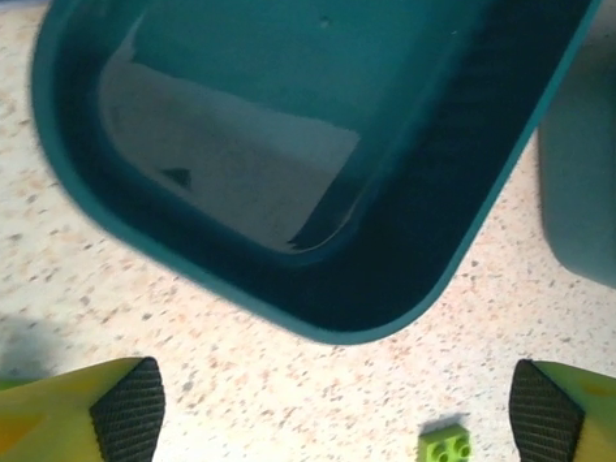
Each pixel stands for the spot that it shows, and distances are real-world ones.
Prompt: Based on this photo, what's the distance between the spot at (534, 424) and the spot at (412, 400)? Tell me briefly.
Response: 8.7 in or so.

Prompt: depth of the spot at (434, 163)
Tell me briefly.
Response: It's 9.3 in away.

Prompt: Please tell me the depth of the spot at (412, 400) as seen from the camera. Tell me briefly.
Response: Somewhere near 11.6 in.

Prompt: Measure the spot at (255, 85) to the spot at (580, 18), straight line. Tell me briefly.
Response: Just about 5.6 in.

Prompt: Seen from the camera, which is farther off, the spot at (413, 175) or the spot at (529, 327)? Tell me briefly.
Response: I'd go with the spot at (529, 327).

